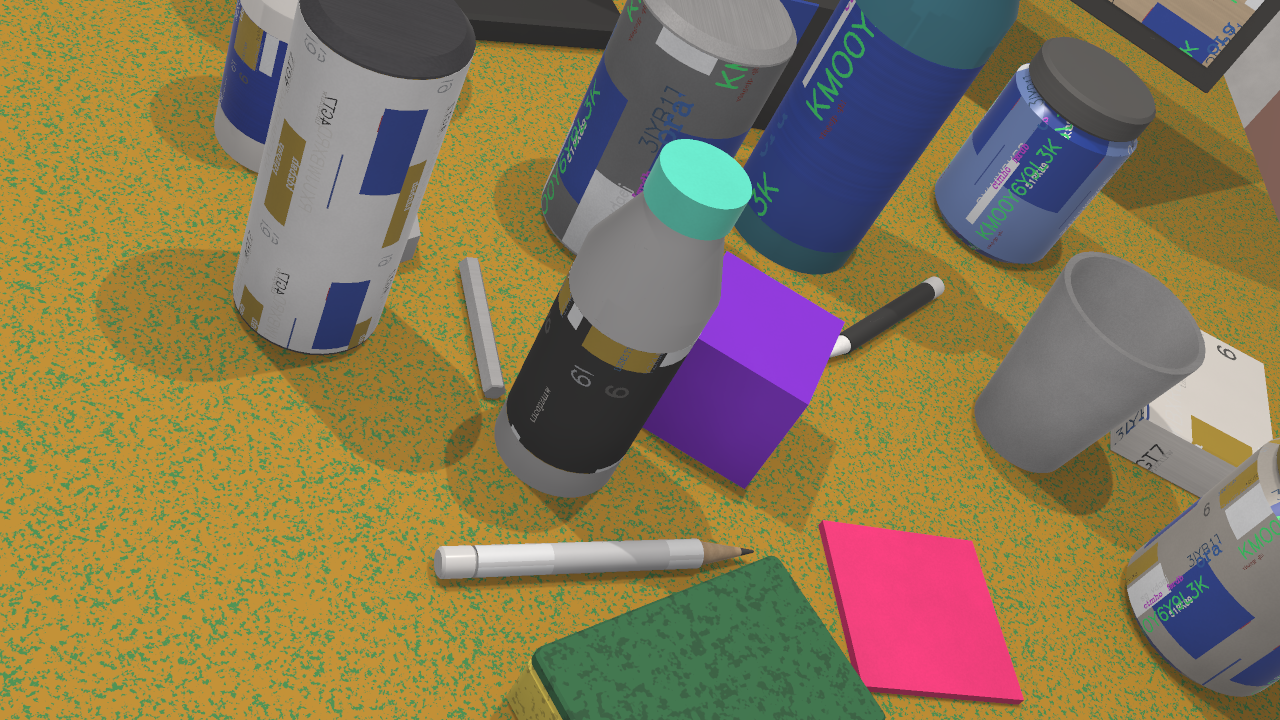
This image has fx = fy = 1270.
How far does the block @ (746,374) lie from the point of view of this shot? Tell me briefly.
459 mm or so.
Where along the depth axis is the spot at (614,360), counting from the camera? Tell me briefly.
404 mm.
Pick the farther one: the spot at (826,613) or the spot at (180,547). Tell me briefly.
The spot at (826,613) is the more distant one.
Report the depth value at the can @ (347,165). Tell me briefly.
Around 387 mm.
